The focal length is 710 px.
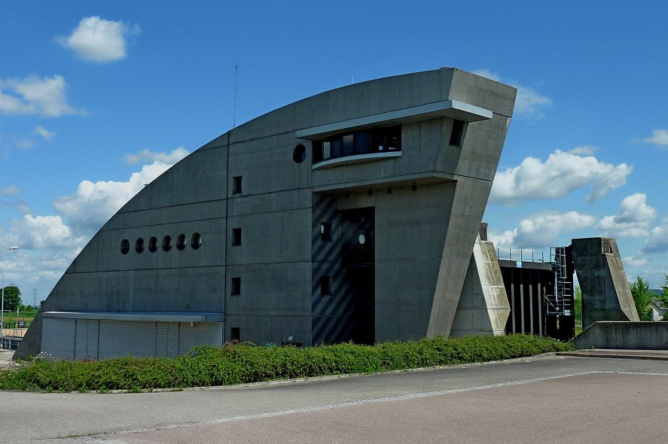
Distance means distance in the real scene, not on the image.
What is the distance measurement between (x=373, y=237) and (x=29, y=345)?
1101 inches

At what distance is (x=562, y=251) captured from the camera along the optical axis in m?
39.0

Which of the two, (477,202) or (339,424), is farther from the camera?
(477,202)

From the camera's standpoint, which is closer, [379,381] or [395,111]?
[379,381]

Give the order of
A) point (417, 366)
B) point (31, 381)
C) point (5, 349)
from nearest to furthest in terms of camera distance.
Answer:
point (31, 381)
point (417, 366)
point (5, 349)

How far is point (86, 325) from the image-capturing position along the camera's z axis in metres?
45.6

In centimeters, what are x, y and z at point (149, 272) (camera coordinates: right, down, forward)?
(-1098, 298, 4239)

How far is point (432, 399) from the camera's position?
15.6 metres

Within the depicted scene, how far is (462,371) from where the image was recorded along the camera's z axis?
74.6 feet

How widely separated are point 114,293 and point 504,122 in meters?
26.8

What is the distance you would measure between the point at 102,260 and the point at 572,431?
39.4m

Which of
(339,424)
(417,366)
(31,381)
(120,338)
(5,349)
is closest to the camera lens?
(339,424)

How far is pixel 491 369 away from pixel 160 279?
2392 cm

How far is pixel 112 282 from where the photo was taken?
45.0 m

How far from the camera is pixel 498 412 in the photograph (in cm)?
1364

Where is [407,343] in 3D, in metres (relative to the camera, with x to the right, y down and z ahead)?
(2.61, 4.30, 25.23)

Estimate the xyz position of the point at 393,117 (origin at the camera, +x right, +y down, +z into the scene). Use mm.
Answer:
(2477, -4374, 29547)

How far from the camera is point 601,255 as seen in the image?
3447 cm

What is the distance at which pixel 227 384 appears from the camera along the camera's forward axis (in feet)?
62.0

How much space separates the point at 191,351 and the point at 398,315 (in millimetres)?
11523

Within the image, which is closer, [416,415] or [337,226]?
[416,415]

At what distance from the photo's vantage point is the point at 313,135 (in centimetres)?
3263

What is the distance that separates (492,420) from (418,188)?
18737 mm
